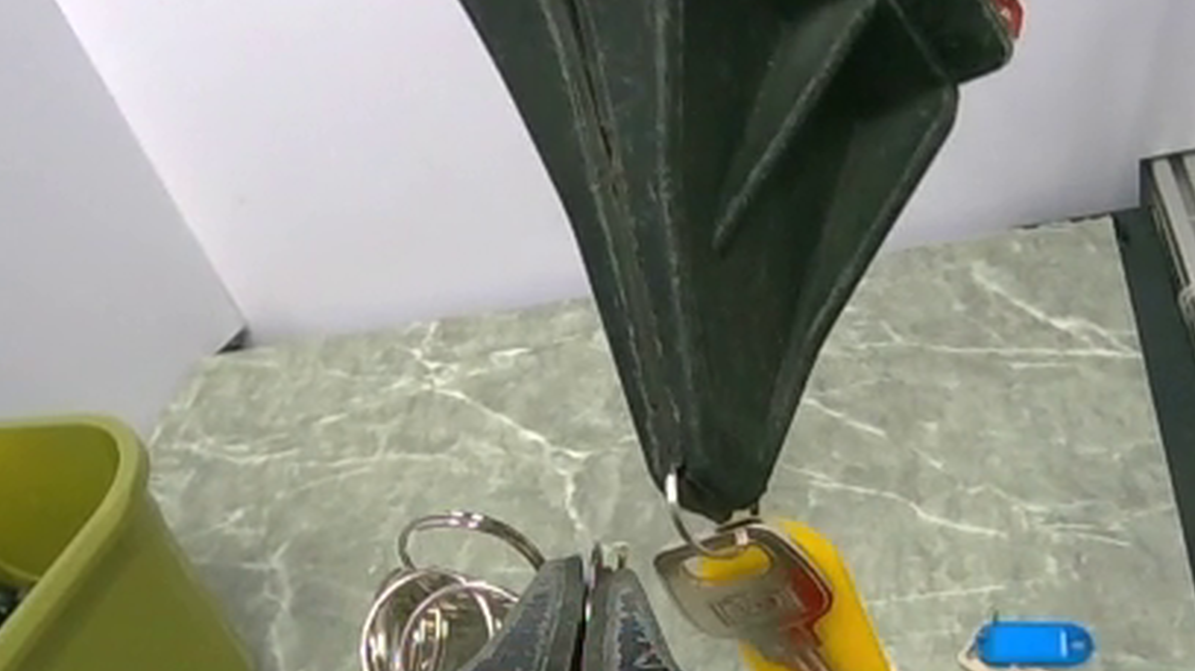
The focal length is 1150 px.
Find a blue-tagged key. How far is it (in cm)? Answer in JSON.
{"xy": [1006, 643], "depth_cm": 49.5}
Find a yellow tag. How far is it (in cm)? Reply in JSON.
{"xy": [850, 643], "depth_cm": 17.3}
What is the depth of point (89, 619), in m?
0.469
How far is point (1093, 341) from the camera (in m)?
0.636
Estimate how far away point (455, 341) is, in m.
0.846
